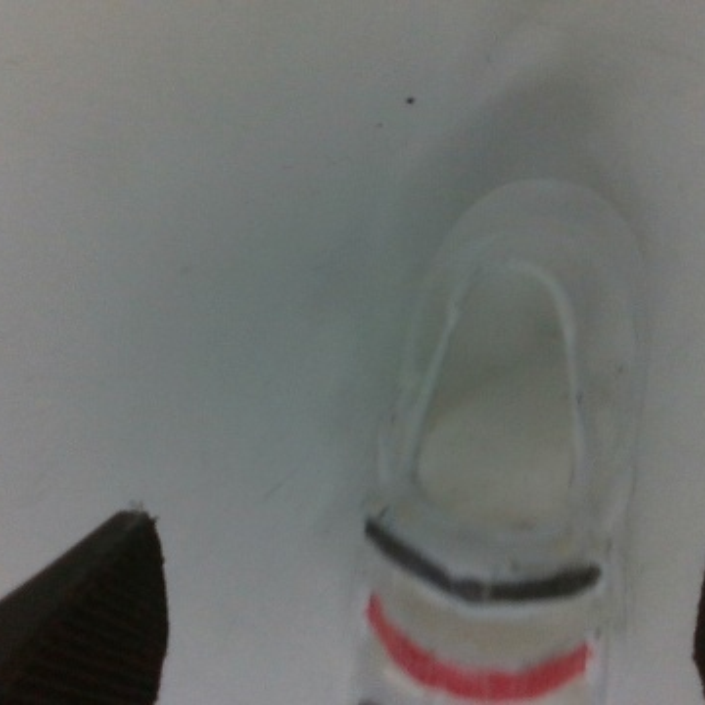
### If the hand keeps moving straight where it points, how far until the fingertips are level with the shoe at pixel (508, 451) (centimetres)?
6.2

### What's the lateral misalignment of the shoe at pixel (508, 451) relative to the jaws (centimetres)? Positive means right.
2.0

